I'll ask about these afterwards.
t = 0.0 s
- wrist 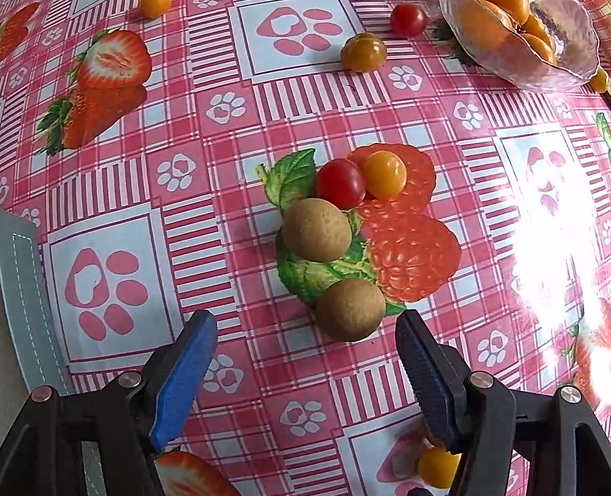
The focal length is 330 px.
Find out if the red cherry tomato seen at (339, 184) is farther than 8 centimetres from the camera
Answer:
yes
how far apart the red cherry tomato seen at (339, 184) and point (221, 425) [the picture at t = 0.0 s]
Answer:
approx. 11.8 centimetres
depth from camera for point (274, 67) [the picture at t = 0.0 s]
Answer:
approx. 15.2 centimetres
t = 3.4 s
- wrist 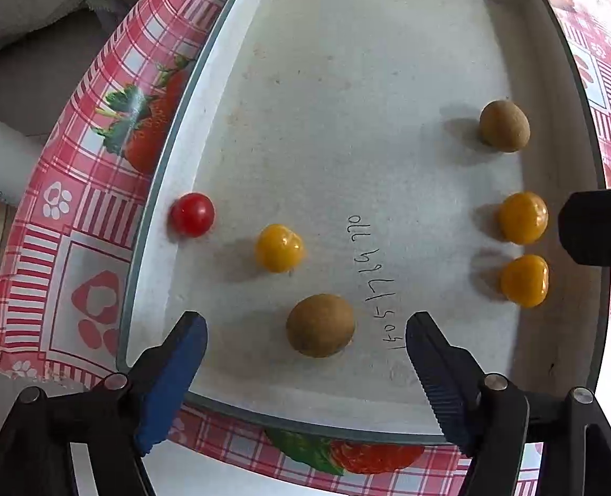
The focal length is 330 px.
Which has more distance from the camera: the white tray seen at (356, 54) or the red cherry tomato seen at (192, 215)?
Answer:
the white tray
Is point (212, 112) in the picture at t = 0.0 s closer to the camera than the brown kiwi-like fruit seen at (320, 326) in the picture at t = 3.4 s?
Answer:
no
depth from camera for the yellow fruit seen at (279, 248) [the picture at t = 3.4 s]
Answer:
approx. 13.1 centimetres
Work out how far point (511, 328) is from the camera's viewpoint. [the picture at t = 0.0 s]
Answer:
approx. 14.1 centimetres
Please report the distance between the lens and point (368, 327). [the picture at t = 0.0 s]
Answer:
approx. 11.9 centimetres
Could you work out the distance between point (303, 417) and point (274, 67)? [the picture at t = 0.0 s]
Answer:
approx. 17.2 centimetres
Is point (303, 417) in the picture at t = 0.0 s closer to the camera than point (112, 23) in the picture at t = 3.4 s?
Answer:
yes
